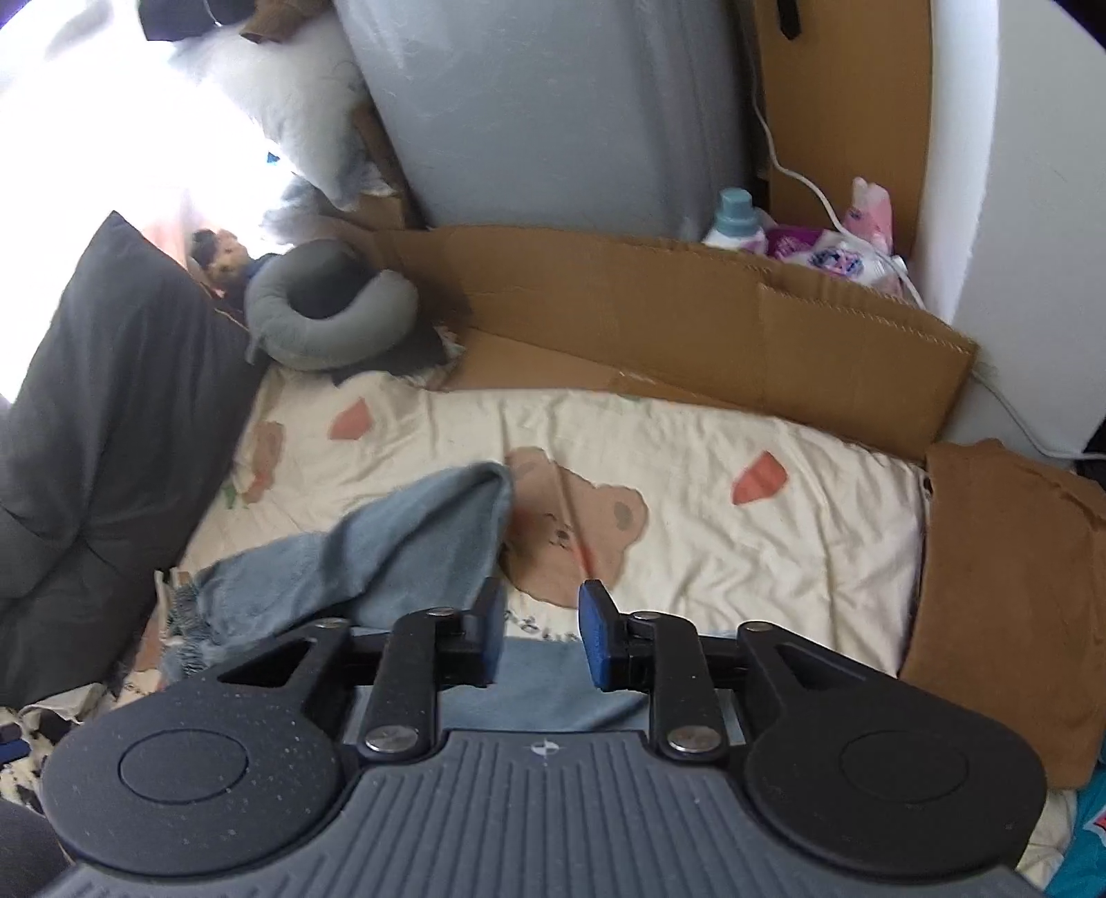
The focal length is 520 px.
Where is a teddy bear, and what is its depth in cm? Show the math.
Position in the image: (543, 547)
Opposite edges: (530, 596), (582, 477)
Apparent size = sqrt((582 - 530)^2 + (596 - 477)^2) = 130 px
Actual size: about 15.5 cm
Depth = focal length * actual size / apparent size = 520 * 15.5 / 130 = 62.0 cm
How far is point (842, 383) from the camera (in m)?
0.48
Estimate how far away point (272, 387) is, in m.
0.77
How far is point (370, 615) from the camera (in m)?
0.54
